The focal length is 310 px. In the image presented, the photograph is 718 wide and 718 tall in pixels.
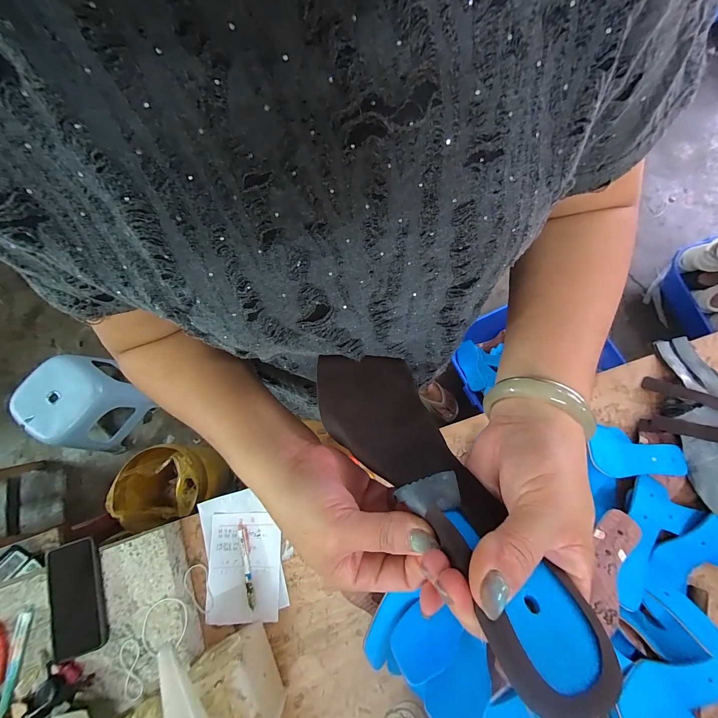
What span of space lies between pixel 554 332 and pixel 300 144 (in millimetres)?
205

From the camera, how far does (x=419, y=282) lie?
0.629 ft

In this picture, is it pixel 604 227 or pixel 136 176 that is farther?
pixel 604 227

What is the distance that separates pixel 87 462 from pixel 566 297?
171.4 cm

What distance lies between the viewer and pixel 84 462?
1279 millimetres

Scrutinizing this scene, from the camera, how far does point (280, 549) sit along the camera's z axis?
22.55 inches

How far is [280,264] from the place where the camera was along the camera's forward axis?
164mm

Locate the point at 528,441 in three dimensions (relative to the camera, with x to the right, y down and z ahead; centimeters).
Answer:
(9.9, 4.8, 18.0)

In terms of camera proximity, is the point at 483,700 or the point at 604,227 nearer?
the point at 604,227

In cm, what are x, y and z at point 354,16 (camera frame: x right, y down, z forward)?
(-0.2, -13.1, 11.8)

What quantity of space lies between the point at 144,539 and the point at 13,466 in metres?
1.267

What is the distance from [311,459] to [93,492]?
147.1 cm

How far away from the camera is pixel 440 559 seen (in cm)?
15.6

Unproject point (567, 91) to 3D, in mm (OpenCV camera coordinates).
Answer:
(94, -121, 140)

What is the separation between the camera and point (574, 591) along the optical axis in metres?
0.152

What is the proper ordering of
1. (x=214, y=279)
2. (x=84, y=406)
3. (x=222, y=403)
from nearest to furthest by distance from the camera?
(x=214, y=279) < (x=222, y=403) < (x=84, y=406)

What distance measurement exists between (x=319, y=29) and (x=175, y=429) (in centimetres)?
148.3

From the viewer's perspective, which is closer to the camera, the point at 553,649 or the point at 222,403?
the point at 553,649

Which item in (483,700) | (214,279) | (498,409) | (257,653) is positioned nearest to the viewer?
(214,279)

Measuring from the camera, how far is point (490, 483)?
20.1 cm

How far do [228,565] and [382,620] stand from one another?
288 mm

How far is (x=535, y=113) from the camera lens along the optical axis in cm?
14.1

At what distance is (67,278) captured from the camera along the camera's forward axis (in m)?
0.192
